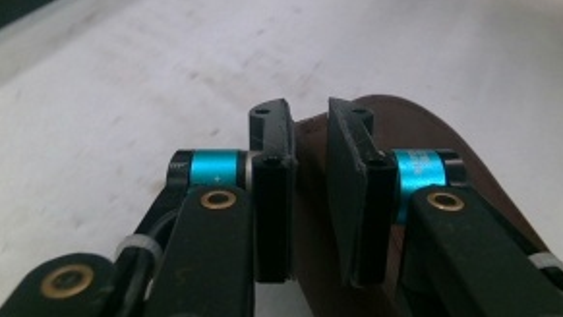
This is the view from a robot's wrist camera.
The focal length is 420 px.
What distance separates point [95, 116] from the camera, in inches? 6.1 in
distance camera point [109, 178]
(Unit: inches) 5.6 in
What's the camera depth reading for point [498, 24], in inches? 10.9 in
Is point [111, 51] nearer to the camera than point [124, 180], or the other way round? Point [124, 180]
Is it more than 5 in from the camera to point [345, 16]? Yes
